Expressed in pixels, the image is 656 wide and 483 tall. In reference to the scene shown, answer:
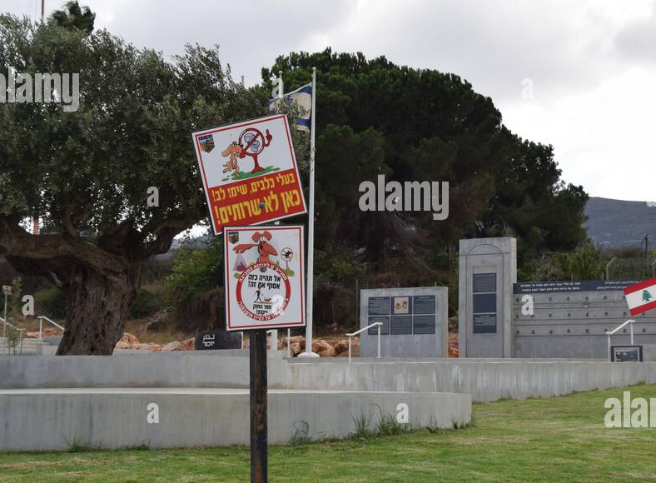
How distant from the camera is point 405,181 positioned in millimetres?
48871

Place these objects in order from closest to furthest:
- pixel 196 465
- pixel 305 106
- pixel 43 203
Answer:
pixel 196 465 < pixel 43 203 < pixel 305 106

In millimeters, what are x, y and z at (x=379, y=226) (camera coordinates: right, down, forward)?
(2545, -724, 49572)

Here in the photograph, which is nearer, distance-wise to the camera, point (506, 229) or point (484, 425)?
point (484, 425)

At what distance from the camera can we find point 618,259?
44.6m

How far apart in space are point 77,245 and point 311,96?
9.84 metres

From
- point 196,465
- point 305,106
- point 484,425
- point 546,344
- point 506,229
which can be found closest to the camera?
point 196,465

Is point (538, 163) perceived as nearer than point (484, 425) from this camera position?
No

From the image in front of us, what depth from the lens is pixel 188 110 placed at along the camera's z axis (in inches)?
755

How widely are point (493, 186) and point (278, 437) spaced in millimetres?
36737

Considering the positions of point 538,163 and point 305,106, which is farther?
point 538,163

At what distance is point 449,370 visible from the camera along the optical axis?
758 inches

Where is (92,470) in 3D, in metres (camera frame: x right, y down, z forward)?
(-2.36, 2.31, 10.31)

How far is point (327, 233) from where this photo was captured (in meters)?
45.5

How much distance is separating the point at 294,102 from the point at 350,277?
2317 cm

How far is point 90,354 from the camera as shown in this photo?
64.7 ft

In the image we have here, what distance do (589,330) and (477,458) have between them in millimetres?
22969

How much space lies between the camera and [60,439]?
12.0m

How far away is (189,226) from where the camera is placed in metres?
20.6

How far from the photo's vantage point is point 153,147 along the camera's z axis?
61.1ft

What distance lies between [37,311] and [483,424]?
48126 millimetres

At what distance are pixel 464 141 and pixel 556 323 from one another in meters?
18.4

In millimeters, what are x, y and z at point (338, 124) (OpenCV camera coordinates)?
(511, -5616, 48103)
